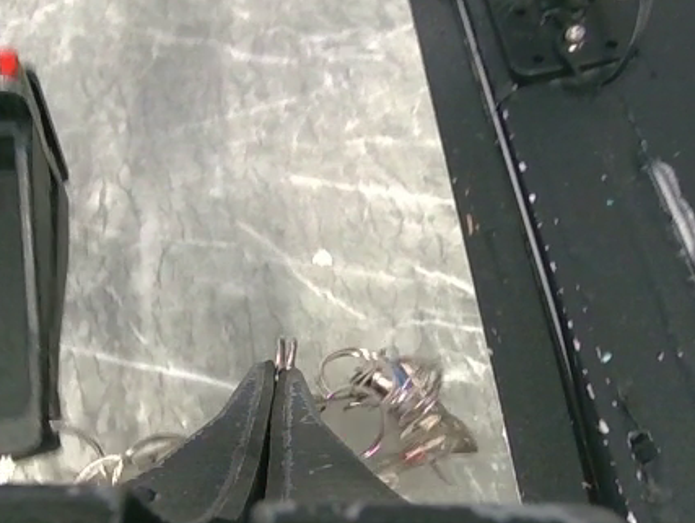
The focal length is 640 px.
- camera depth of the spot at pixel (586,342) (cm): 29.3
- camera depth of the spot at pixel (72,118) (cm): 41.9
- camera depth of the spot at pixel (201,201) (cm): 36.6
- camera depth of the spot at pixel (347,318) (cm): 31.6
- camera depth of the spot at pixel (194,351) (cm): 31.7
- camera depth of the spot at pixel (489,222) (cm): 33.9
